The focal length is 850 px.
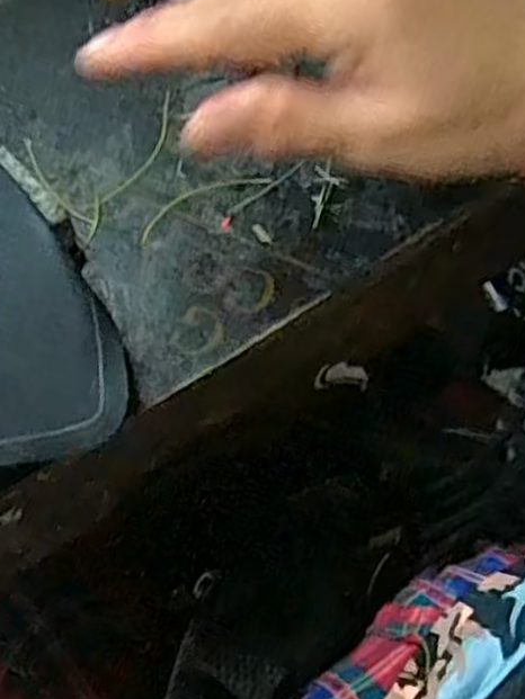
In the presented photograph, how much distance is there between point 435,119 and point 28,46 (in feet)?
0.628

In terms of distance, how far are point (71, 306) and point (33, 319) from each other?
0.014m

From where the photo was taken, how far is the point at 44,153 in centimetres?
33.3

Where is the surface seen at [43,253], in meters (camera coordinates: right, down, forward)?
(-0.075, -0.032, 0.290)

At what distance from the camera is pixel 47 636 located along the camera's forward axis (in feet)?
1.399

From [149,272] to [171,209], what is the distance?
1.13 inches

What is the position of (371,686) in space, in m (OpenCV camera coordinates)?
(0.041, 0.129, 0.318)

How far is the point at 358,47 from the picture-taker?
0.247 m

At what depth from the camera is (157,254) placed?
0.316 m

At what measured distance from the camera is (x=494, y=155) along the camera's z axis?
0.267m

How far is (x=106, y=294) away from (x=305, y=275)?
0.072m

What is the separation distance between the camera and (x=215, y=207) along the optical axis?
32.6 cm

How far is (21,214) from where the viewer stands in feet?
0.962

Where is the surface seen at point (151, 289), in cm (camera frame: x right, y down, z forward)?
(-4.1, -2.1, 30.8)

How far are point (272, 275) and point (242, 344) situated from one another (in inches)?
1.24

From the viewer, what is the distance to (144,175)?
333mm

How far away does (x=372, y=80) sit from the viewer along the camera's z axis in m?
0.252

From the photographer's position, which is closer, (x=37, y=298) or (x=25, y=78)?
(x=37, y=298)
